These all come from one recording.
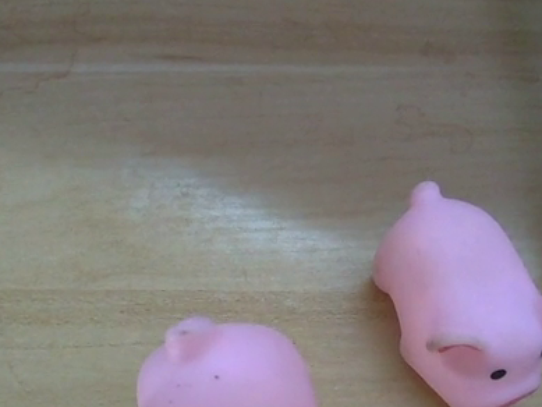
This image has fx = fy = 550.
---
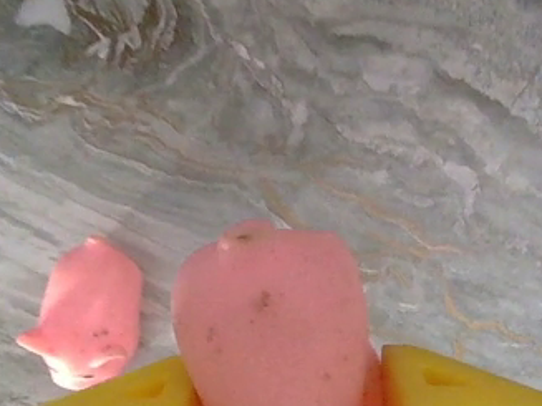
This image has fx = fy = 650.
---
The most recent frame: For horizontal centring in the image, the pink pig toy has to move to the right.
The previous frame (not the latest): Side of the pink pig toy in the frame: right.
